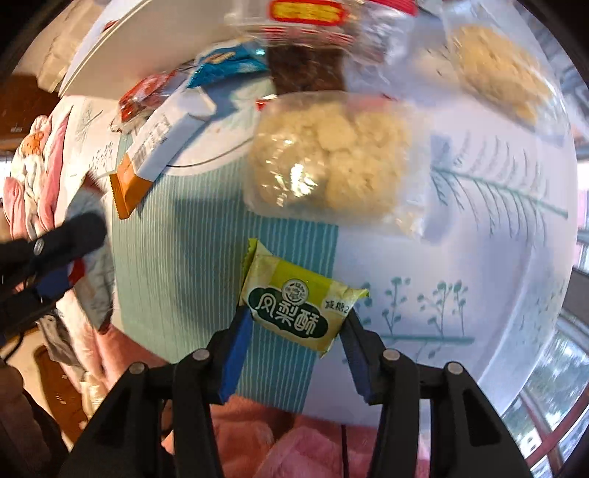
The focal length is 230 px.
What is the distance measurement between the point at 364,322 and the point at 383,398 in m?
0.071

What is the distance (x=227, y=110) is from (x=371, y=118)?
10.2 centimetres

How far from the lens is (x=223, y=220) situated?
0.146m

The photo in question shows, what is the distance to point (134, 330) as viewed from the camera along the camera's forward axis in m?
0.209

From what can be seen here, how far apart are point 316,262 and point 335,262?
1.1 centimetres

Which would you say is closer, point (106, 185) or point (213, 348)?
point (213, 348)

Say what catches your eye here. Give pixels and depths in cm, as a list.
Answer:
- round table (478, 257): 10.5 cm
- green pineapple-cake packet (294, 298): 11.3 cm

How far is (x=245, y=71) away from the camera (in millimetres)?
108

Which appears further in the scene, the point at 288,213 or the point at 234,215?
the point at 234,215

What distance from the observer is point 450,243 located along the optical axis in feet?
0.358

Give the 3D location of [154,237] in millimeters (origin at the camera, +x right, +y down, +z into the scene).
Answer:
(-123, -14, 169)

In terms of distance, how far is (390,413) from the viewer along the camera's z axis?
1.93 inches

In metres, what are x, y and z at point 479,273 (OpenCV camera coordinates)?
(0.115, 0.013, 0.106)

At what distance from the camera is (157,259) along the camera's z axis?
0.564ft

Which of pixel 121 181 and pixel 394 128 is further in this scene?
pixel 121 181

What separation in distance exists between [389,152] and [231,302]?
0.137 meters

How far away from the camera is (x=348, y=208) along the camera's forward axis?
97 mm

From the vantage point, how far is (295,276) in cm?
11.3
